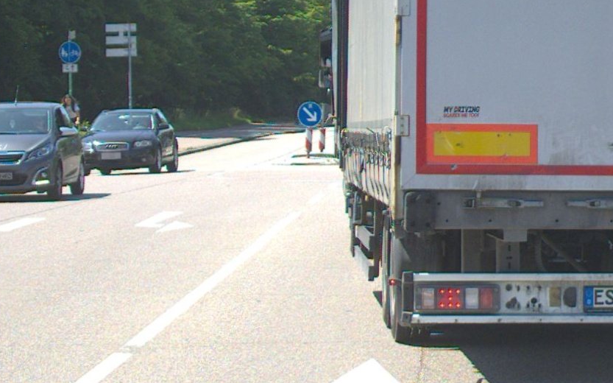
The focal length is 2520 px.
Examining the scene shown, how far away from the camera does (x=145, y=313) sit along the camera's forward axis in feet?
57.9

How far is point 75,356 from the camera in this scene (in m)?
14.7

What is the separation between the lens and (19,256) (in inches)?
914

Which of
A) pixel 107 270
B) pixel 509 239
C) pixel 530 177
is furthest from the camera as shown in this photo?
pixel 107 270

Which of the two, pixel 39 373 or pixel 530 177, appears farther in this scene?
pixel 39 373

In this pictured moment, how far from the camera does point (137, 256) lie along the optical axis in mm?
23348

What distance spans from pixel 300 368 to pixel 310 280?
6.60 metres

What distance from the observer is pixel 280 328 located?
16466 millimetres

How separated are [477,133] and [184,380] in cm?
227

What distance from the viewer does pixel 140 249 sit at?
972 inches

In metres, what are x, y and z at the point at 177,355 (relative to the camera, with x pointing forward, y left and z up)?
(14.72, 0.74, -0.94)

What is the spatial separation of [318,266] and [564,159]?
10.4 metres

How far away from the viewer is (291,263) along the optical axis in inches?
902

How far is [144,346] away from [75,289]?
14.6 feet

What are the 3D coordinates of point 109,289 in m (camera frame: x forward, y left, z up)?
(19.68, 1.52, -0.75)

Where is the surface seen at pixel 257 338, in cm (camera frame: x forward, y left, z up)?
(1580, 31, -91)

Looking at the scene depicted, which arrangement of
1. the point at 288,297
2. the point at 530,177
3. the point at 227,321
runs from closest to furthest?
1. the point at 530,177
2. the point at 227,321
3. the point at 288,297

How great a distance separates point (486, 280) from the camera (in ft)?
48.8

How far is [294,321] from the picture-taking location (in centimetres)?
1693

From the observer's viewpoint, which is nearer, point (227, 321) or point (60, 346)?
point (60, 346)

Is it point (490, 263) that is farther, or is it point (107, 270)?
point (107, 270)

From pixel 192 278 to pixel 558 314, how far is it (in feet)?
27.8

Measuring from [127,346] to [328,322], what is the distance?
2100 millimetres
